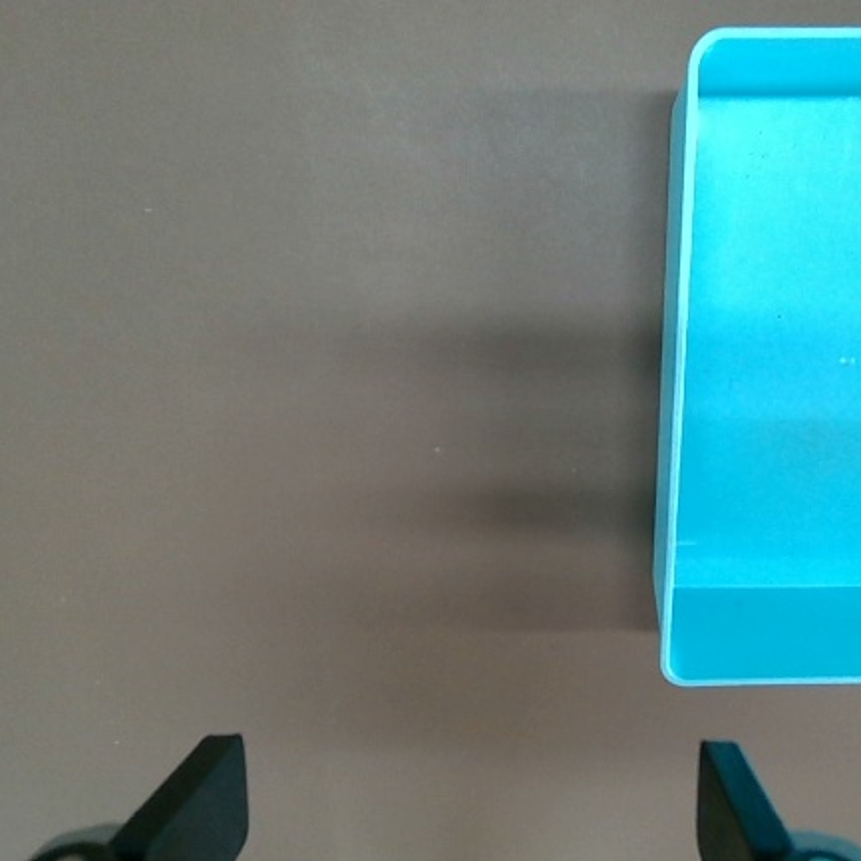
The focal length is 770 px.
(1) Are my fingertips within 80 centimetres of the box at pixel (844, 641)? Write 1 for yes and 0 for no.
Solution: 1
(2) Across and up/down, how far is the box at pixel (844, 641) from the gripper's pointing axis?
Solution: 19.8 centimetres right, 6.8 centimetres down
